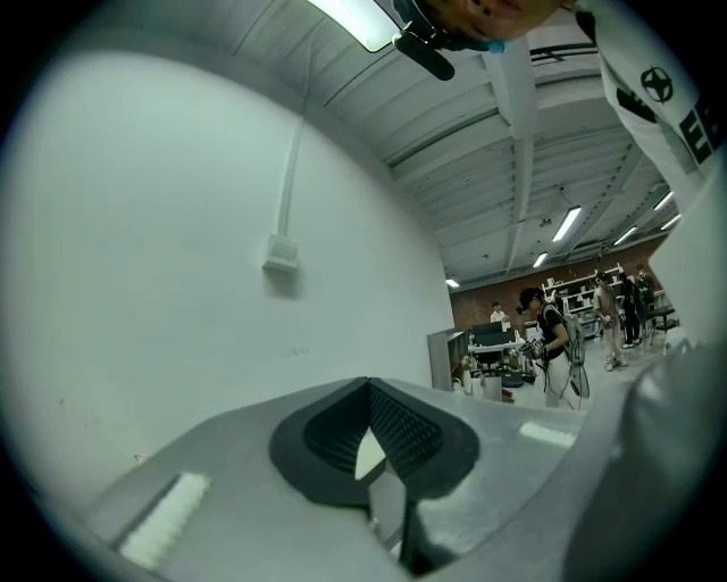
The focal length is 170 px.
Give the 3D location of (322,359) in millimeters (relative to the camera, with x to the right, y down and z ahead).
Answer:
(-128, 199, 483)

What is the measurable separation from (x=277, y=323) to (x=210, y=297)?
170 mm

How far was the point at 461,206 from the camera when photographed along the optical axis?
2.023m

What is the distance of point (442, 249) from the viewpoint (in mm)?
3201

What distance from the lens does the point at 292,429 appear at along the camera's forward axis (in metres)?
0.050

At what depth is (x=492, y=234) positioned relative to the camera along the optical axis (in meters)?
2.759

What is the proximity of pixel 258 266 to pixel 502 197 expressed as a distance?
282.8 centimetres

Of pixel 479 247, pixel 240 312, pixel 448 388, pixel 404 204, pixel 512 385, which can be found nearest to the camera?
pixel 240 312

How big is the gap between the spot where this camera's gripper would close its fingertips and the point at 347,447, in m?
0.050

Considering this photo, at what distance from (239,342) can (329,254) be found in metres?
0.406

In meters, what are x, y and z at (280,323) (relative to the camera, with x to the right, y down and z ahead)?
(-0.220, 0.079, 0.413)

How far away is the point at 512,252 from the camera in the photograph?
326.7cm

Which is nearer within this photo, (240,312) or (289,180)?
(240,312)

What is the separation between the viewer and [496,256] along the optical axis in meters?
3.745

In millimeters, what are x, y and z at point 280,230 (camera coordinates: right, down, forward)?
(-248, -183, 455)

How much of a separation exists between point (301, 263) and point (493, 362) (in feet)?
13.468

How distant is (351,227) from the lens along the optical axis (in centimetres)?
73.9

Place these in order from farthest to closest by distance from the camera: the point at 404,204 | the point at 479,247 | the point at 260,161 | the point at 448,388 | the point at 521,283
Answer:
the point at 521,283, the point at 479,247, the point at 404,204, the point at 448,388, the point at 260,161

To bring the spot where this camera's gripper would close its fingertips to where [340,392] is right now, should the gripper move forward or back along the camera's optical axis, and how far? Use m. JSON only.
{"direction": "back", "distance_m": 0.023}

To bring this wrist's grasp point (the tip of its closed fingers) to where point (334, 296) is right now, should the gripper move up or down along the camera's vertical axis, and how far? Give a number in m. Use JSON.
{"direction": "up", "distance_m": 0.042}

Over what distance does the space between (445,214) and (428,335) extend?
6.251 ft

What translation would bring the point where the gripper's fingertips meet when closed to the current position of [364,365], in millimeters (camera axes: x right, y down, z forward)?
(-12, 218, 502)

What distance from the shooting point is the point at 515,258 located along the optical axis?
12.467 ft

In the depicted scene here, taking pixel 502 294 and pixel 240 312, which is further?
pixel 502 294

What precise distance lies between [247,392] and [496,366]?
13.523 feet

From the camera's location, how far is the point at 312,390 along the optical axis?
8.8 cm

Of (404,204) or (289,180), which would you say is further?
(404,204)
